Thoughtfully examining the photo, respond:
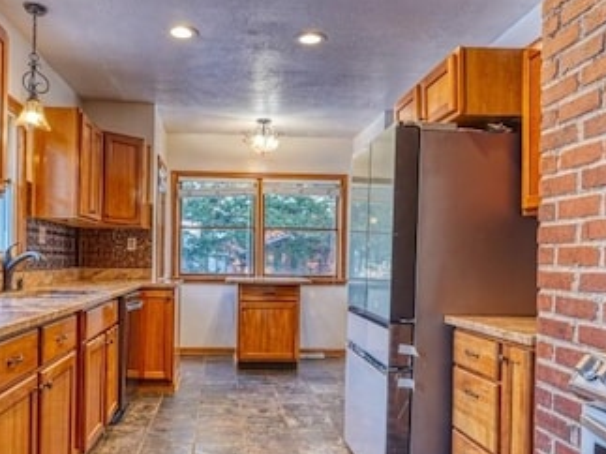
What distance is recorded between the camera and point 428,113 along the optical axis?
299 centimetres

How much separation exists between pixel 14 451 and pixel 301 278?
16.0 feet

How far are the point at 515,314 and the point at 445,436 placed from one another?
0.60 m

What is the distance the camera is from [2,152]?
2.47 meters

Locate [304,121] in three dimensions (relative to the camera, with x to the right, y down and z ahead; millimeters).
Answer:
(3, -1037, 5953)

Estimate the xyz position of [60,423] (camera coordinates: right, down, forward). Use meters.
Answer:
(-1.03, 0.83, 2.39)

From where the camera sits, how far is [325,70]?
436 centimetres

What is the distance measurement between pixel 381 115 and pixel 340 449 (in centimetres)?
336

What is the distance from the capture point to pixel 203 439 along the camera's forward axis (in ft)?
10.9

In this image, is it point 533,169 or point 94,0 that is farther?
point 94,0

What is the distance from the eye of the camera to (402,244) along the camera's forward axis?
8.32 feet

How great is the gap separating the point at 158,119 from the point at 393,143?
3.47m

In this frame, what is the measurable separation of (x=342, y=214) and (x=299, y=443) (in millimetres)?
3705

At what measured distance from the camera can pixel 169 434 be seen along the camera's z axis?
11.2ft

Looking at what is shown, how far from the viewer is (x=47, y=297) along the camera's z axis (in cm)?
285

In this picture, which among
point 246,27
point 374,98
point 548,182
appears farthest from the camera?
point 374,98

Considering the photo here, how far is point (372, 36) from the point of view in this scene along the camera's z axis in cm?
370

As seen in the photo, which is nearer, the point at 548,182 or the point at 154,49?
the point at 548,182

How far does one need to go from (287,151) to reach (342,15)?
11.0 feet

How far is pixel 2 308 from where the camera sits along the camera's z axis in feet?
7.36

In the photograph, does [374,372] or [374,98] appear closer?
[374,372]

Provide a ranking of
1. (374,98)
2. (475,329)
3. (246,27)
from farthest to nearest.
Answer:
(374,98) → (246,27) → (475,329)

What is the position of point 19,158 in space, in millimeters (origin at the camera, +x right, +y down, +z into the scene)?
(-1729, -413, 3525)
